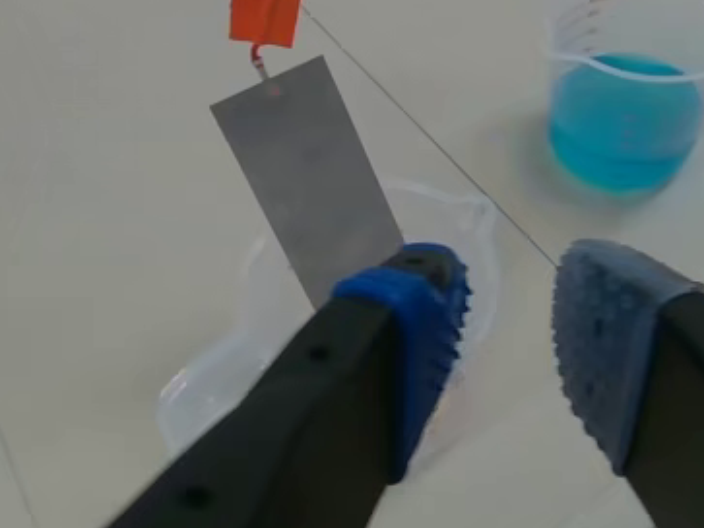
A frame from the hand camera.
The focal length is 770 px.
Next, the distance between pixel <503, 169> and pixel <588, 98>. In millimeters, please. No need to be exact. Answer in JSON.
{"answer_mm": 74}
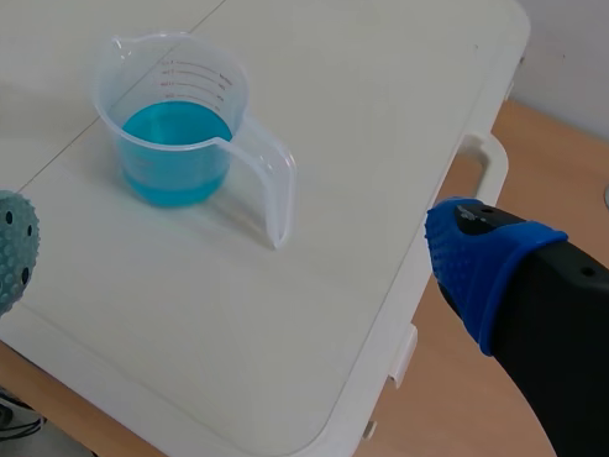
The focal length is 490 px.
Next, the distance between pixel <498, 408> and pixel <304, 283>. In millimeters, please. No need to be exact. Answer in JSON.
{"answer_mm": 303}
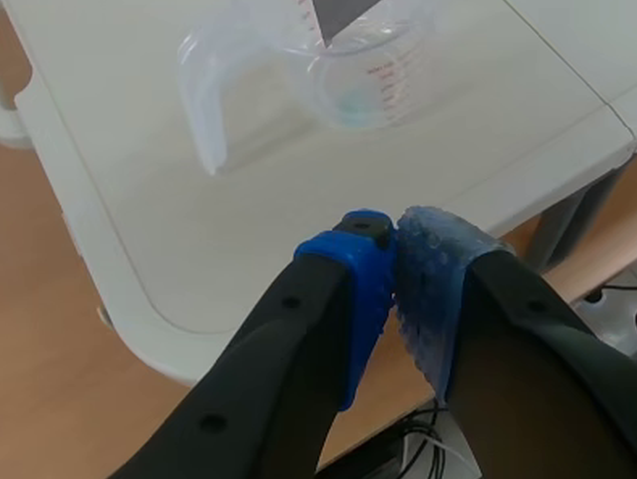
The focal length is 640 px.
Next, the distance between pixel <615, 81> and pixel <457, 362>. In millimeters, please. No need to be exact. Answer in JSON.
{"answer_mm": 270}
